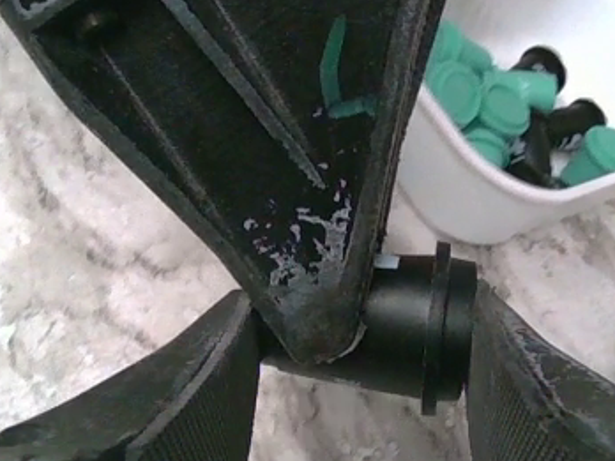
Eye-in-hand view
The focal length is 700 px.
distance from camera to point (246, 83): 4.4in
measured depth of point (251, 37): 4.4in
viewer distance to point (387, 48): 4.3in
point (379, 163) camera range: 4.6in
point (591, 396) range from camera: 3.4in
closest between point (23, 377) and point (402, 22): point (402, 22)
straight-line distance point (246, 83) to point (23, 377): 7.3in
